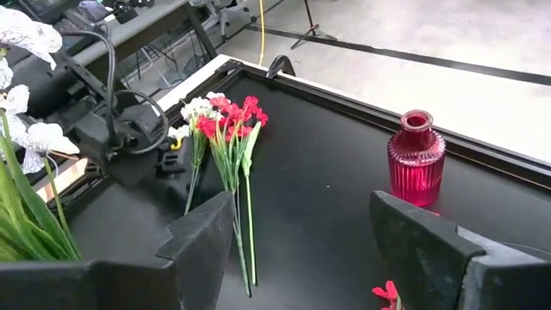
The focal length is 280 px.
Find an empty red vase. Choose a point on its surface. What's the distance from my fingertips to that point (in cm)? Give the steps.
Where the fingertips would meet: at (307, 202), depth ≈ 10.9 cm
Empty red vase: at (417, 158), depth ≈ 29.3 cm
Ahead = object depth - fingertip depth = 29.3 - 10.9 = 18.4 cm
Right of the fingertips ≈ 13.4 cm
Down from the fingertips ≈ -1.4 cm
Distance = √(ahead² + right² + down²) = √(18.4² + 13.4² + (-1.4)²) = 22.8 cm
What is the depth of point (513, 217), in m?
0.308
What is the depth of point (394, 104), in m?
1.615
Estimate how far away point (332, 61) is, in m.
2.109
